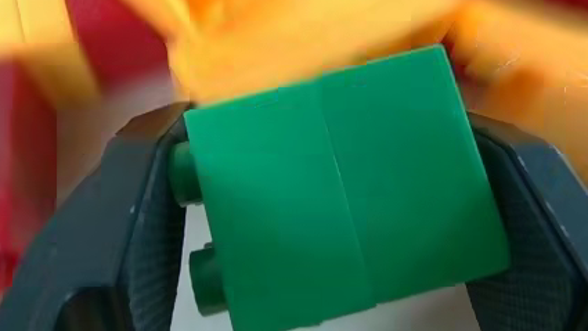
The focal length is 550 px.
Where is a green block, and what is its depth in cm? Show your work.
Location: (343, 177)
Edge pixels: (211, 228), (479, 156)
Size in the image = √((479 − 211)² + (228 − 156)²) = 278 px
Real size ≈ 3.9 cm
Depth = focal length × real size ÷ size in the image = 550 × 3.9 ÷ 278 = 7.7 cm
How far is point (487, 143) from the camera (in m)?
0.08
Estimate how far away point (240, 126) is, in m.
0.08
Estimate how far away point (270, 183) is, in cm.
7.8
